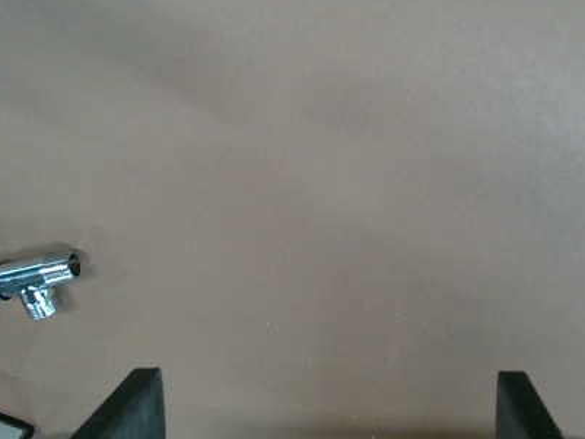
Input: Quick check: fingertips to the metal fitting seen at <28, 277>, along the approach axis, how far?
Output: 0.172 meters in the pointing direction.
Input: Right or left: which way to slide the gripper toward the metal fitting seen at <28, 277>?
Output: Left for the metal fitting seen at <28, 277>.
